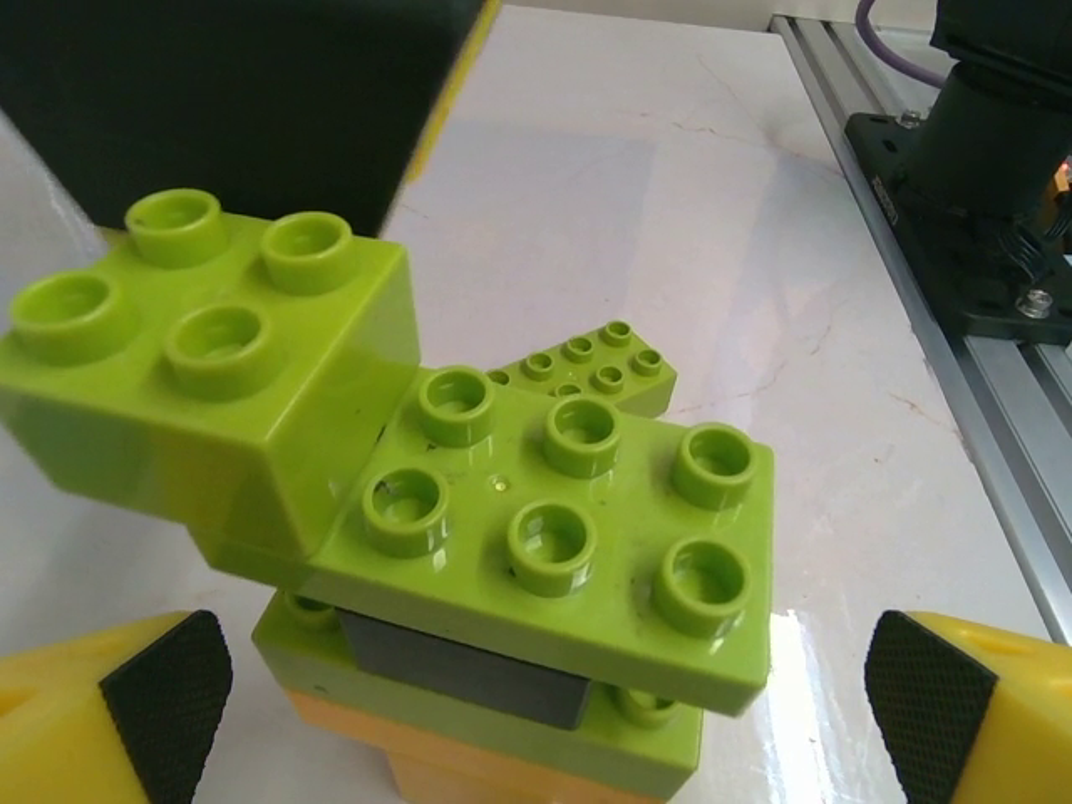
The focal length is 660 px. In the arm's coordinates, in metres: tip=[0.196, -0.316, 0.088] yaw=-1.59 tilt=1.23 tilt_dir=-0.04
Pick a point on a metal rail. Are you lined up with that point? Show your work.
Metal rail: pixel (985, 432)
Going straight down, the gripper lands at: (547, 646)
Offset right in the picture ≈ 0.165 m
Offset up in the picture ≈ 0.118 m
Picture right, in the arm's axes = (cos(yaw), sin(yaw)) = (cos(-1.59), sin(-1.59)) = (-0.019, -1.000)
Picture up, in the arm's axes = (-sin(yaw), cos(yaw)) = (1.000, -0.019)
Move = offset right × picture right + offset up × picture up = 0.165 × (-0.019, -1.000) + 0.118 × (1.000, -0.019) = (0.115, -0.167) m
New position = tip + move = (0.196, -0.316) + (0.115, -0.167) = (0.311, -0.483) m
Distance to move = √(0.115² + (-0.167)²) = 0.203 m
Lined up (within 0.02 m)? 0.203 ≥ 0.02, so no
